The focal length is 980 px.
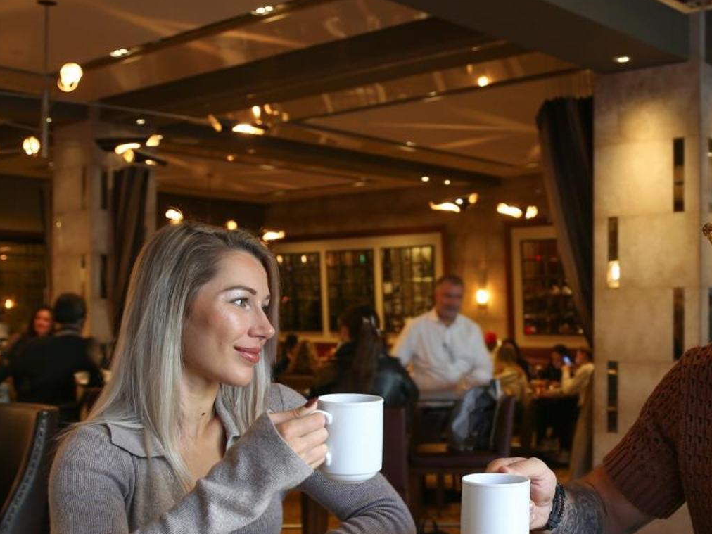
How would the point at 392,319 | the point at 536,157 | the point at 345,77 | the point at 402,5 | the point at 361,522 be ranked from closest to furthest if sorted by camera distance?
the point at 361,522 → the point at 402,5 → the point at 345,77 → the point at 536,157 → the point at 392,319

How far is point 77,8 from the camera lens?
639 cm

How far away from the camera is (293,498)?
7.56m

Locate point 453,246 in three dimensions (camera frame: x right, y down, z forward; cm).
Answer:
(138, -29, 1383)

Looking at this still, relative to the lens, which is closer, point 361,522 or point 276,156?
point 361,522

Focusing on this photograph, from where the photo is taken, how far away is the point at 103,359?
8721 millimetres

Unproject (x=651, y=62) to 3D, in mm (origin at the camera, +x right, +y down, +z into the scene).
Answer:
(1728, -1203, 5666)

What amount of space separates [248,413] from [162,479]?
26 centimetres

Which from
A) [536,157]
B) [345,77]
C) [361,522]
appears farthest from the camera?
[536,157]

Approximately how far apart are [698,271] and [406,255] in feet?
29.4

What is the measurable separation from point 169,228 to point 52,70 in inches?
255

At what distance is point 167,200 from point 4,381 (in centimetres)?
799

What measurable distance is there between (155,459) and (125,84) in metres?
6.85

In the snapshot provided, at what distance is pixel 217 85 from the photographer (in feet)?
26.0

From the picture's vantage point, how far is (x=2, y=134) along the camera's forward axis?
10.2 m

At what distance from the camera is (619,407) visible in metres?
5.81

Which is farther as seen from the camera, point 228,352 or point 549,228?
point 549,228

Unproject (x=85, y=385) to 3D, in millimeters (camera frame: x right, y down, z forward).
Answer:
(-1867, 839, 7144)

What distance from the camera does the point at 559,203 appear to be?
20.9 feet

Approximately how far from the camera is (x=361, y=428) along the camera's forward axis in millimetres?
1393

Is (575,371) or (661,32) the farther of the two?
(575,371)

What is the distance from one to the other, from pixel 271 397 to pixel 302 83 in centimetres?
532

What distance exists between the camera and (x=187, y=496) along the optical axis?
149cm
